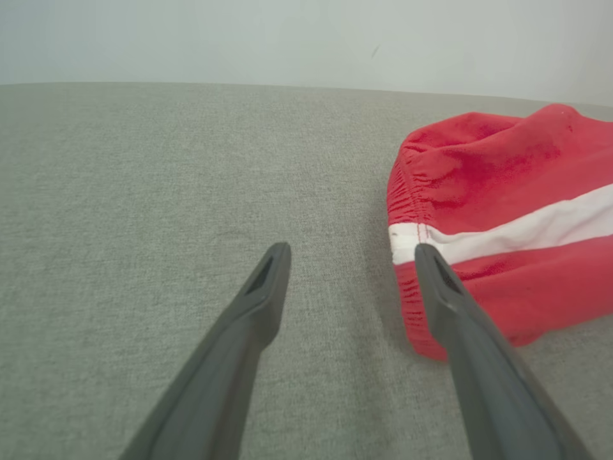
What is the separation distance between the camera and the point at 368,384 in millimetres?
131

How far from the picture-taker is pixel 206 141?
0.24 meters

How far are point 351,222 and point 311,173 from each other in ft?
0.17

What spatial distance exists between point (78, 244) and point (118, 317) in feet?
0.18

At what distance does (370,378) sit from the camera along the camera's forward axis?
0.13m

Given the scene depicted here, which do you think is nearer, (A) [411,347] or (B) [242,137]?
(A) [411,347]

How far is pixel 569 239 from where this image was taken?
0.491 ft

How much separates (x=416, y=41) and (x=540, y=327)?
53.6 cm

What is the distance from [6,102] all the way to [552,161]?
0.45 meters

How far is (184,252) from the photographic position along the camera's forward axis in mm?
172

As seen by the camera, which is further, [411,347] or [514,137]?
[514,137]

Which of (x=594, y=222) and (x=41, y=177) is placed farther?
(x=41, y=177)

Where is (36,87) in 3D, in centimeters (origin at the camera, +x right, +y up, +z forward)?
(-25.8, 13.7, 31.5)

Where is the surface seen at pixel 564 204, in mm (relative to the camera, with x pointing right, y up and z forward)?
(148, 15, 159)

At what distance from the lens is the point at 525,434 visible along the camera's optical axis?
5.0 centimetres

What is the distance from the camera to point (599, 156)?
18.6 centimetres

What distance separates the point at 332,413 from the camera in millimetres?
124

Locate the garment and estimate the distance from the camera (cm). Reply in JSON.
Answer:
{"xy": [571, 211], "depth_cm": 15.7}
